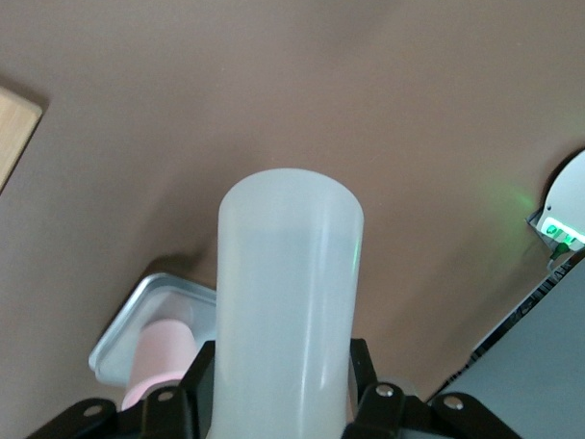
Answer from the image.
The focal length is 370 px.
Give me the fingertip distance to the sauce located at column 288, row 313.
5cm
